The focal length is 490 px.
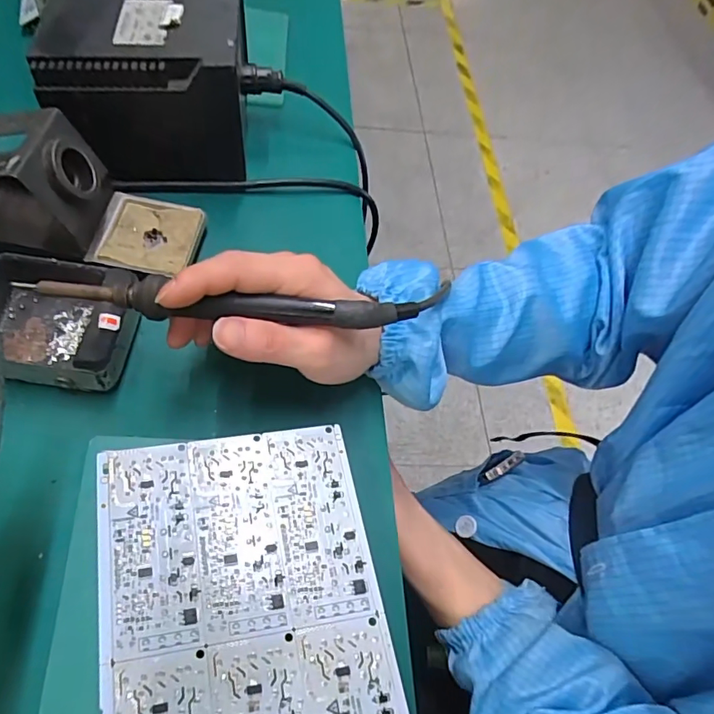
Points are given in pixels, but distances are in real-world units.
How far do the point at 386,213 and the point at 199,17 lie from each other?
1151 mm

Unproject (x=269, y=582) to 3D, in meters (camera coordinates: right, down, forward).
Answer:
(-0.044, 0.114, 0.225)

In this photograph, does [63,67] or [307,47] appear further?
[307,47]

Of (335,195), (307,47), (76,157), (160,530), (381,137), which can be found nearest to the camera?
(160,530)

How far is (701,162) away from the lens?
33.0 centimetres

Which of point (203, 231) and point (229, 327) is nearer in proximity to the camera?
point (229, 327)

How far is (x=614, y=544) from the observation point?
0.28 m

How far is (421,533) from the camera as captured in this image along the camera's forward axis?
13.40 inches

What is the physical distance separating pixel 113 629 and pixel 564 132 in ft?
6.75

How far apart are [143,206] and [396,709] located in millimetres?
361

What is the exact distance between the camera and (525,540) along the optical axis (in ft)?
1.34

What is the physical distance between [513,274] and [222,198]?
232mm

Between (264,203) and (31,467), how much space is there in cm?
27.3

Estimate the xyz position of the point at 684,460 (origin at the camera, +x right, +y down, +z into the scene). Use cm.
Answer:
(18.0, 6.2, 29.5)

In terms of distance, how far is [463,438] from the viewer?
3.703ft

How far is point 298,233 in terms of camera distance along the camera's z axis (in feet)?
1.46

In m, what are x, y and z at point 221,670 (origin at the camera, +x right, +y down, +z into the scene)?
(-0.062, 0.145, 0.198)

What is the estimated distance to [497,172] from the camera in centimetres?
170.0

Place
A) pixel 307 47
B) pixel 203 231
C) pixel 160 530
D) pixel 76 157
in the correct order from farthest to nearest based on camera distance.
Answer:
pixel 307 47
pixel 203 231
pixel 76 157
pixel 160 530

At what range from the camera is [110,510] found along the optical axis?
0.738ft

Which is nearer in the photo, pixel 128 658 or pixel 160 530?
pixel 128 658

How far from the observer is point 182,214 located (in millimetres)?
361

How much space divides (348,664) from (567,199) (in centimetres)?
180.9
